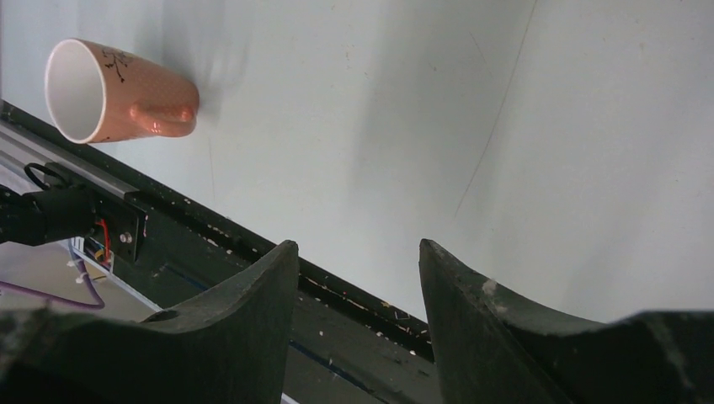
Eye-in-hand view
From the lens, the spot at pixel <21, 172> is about 54.2 centimeters away.
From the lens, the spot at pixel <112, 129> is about 29.2 centimeters away.
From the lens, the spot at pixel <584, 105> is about 23.1 centimeters away.
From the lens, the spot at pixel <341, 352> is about 34.1 centimeters away.
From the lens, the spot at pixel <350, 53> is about 29.3 centimeters away.
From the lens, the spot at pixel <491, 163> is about 26.1 centimeters away.
